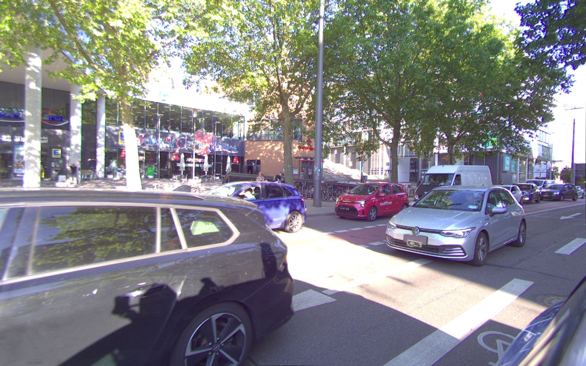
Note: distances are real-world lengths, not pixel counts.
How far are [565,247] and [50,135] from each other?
36323 mm

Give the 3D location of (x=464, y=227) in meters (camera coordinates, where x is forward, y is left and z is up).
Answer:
(5.38, -3.11, -0.82)

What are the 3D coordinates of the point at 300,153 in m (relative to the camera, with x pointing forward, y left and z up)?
(45.40, -1.70, 3.71)

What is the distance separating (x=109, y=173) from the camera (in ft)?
117

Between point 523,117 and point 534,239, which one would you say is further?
point 523,117

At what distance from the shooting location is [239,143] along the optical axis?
4598 centimetres

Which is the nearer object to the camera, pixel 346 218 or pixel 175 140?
pixel 346 218

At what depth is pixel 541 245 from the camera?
7.19 meters

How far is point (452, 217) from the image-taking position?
566cm

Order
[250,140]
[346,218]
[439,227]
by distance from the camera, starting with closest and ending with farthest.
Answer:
[439,227] < [346,218] < [250,140]

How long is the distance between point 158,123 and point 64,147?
11.1 m

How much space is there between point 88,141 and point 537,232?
130 ft

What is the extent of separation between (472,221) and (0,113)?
3799 centimetres

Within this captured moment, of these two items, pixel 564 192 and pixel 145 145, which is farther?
pixel 145 145

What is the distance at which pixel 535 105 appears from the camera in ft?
86.9

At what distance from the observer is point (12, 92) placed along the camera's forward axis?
114ft

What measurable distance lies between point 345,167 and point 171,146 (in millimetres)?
44633

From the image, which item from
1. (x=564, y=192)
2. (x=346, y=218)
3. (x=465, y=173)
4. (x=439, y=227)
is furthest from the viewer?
(x=564, y=192)

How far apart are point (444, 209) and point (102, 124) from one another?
37669mm

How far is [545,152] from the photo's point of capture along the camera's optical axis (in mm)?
67623

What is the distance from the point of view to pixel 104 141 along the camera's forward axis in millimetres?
35250

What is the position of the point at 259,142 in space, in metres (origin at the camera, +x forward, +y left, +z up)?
(45.52, 4.39, 5.33)

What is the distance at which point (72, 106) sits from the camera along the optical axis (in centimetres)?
2680
